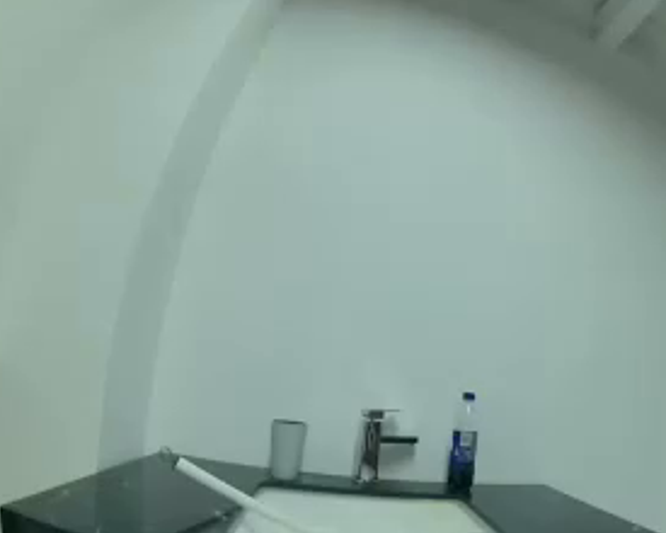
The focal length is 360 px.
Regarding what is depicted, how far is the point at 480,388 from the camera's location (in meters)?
1.00

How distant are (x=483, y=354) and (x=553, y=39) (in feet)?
5.23

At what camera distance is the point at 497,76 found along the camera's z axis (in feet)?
4.57

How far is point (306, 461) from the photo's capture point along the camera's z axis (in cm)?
96.1

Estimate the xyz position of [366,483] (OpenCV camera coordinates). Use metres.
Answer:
(0.060, 0.572, 0.876)

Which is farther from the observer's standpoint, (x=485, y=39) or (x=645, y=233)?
(x=485, y=39)

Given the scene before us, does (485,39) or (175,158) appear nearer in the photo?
(175,158)

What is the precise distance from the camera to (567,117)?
1.35 metres

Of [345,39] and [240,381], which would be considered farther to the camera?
[345,39]

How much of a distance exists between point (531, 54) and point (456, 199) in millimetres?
915

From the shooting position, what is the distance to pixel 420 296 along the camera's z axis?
1.10 meters

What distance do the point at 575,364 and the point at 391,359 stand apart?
64.7 centimetres

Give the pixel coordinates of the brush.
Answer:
(214, 485)

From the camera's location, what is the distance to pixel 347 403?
3.305 ft

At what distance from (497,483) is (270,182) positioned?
118.5 cm

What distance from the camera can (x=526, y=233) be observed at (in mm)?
1168

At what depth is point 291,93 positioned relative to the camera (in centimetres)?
133.5

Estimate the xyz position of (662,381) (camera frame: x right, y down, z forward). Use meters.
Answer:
(1.254, 0.398, 0.978)
